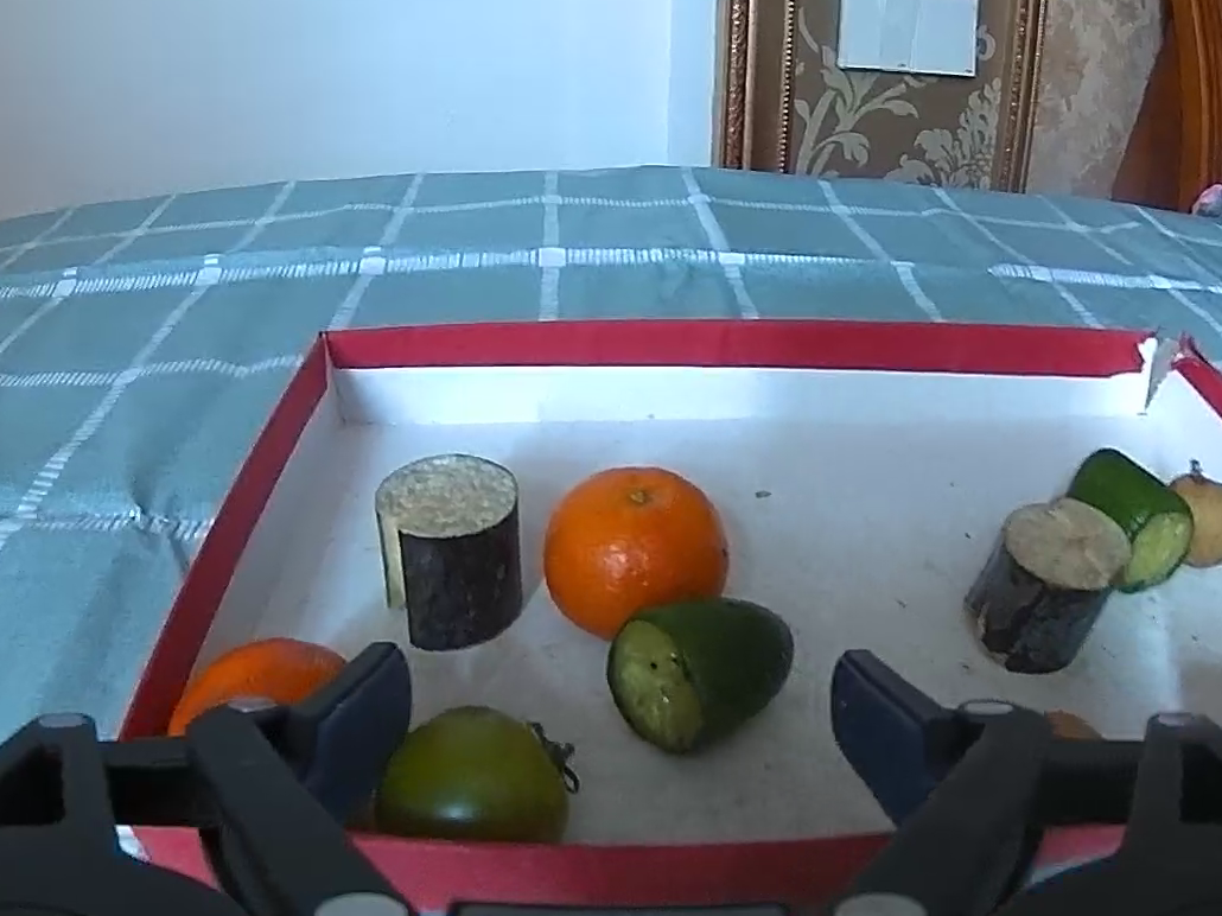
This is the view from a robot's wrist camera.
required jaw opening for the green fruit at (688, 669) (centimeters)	4
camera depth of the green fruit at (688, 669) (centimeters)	17
